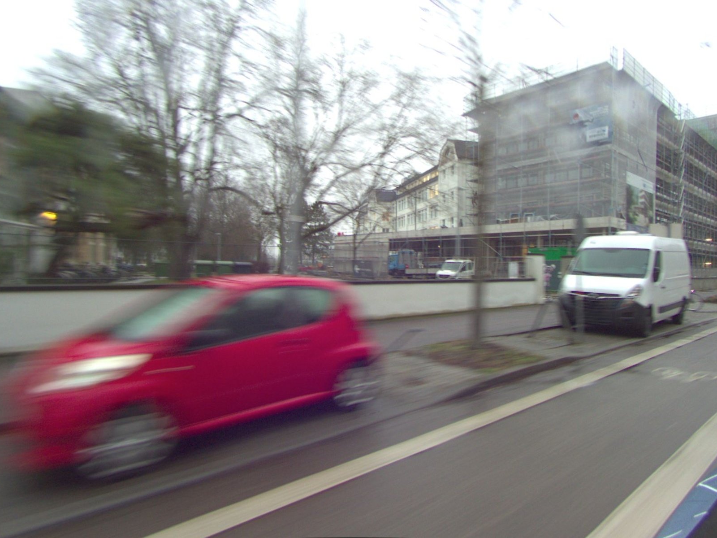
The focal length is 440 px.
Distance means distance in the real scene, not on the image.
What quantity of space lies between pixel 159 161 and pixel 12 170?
399 cm

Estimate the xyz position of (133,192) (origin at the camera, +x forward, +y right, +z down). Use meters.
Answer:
(12.65, -6.43, -2.11)

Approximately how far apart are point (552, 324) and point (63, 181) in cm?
1238

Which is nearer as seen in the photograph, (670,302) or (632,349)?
(632,349)

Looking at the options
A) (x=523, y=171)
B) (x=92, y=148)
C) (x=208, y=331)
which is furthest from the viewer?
(x=523, y=171)

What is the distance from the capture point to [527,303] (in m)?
16.4

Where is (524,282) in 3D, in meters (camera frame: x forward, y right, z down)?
(16.29, 6.08, 0.49)

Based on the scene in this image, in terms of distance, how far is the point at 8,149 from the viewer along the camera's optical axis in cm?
990

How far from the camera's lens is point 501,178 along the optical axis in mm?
50635

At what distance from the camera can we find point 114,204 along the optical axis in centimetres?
912

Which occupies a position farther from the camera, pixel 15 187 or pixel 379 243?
pixel 379 243

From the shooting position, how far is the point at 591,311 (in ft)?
34.9

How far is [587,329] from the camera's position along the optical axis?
10.9m

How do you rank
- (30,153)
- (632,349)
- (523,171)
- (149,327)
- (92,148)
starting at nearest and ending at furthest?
1. (149,327)
2. (632,349)
3. (30,153)
4. (92,148)
5. (523,171)

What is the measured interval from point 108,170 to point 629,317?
12322 millimetres

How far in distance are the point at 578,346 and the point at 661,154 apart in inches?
2347

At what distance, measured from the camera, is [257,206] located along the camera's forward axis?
63.3ft

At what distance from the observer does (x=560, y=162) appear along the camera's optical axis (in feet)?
150

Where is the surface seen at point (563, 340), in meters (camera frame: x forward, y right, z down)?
(9.56, 4.38, 1.47)

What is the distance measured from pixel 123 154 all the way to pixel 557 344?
482 inches

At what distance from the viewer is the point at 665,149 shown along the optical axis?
55283 mm

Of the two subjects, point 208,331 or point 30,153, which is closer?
point 208,331

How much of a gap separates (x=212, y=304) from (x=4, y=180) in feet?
29.5
